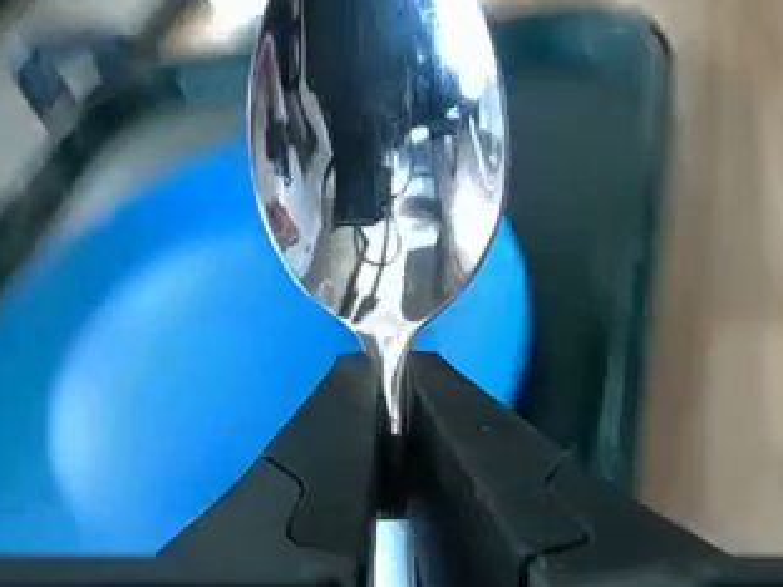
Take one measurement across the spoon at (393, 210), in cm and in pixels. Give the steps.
Physical span ≈ 3.2 cm
Edges: (262, 210), (500, 210)
Span in pixels = 500 - 262 = 238 px
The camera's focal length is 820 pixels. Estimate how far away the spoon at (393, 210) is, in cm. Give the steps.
Depth = focal length × physical span / span in pixels = 820 × 3.2 / 238 = 11.0 cm
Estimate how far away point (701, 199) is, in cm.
32.3
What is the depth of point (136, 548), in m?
0.290
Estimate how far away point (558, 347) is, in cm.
29.7
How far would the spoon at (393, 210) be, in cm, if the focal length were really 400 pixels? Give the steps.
Depth = focal length × physical span / span in pixels = 400 × 3.2 / 238 = 5.4 cm
